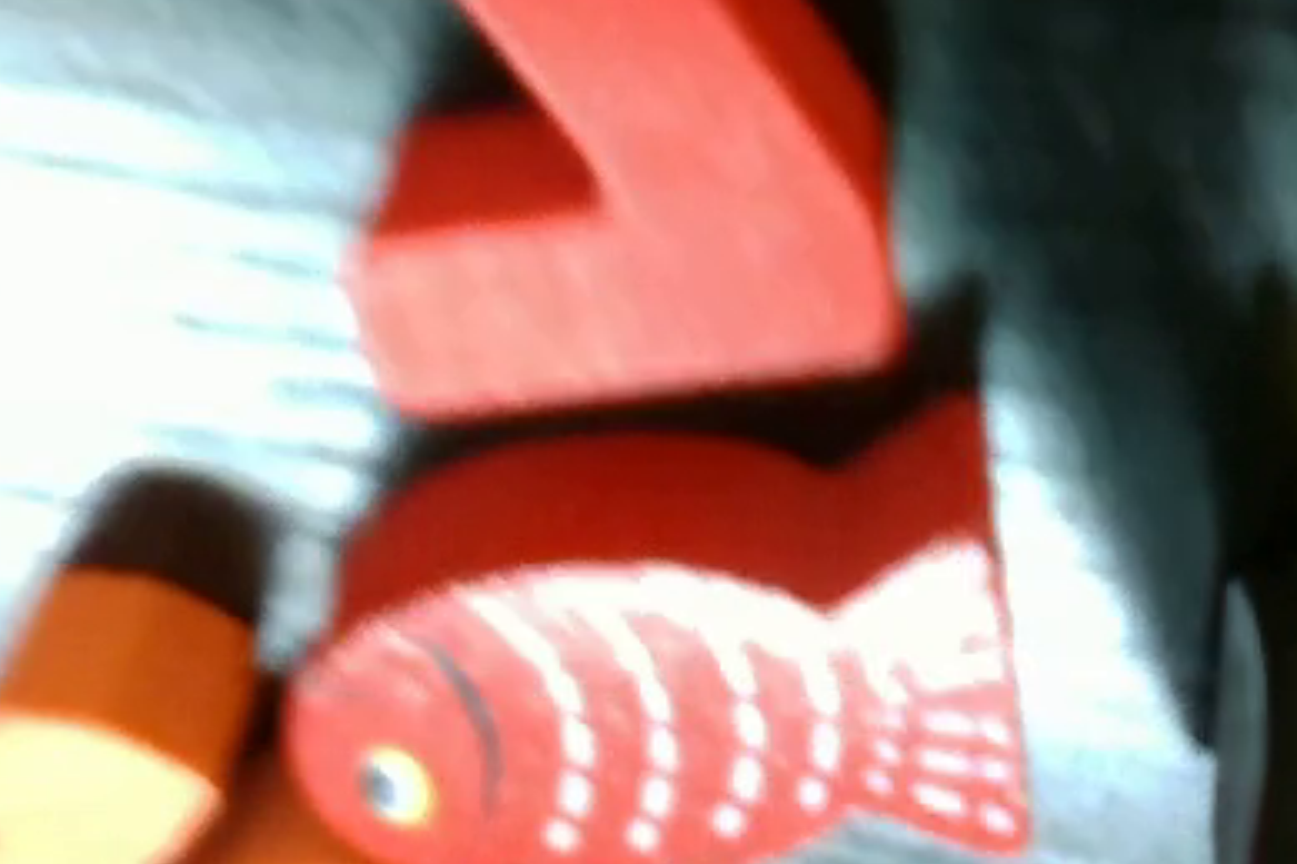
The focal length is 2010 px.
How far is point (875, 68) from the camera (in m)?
0.10
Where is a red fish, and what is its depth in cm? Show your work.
Location: (671, 705)
Edge pixels: (284, 701), (1006, 617)
Apparent size = √((1006 − 284)² + (701 − 617)²) = 727 px
Real size ≈ 3.9 cm
Depth = focal length × real size ÷ apparent size = 2010 × 3.9 ÷ 727 = 10.8 cm
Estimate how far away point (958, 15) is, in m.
0.10
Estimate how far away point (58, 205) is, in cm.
10.5
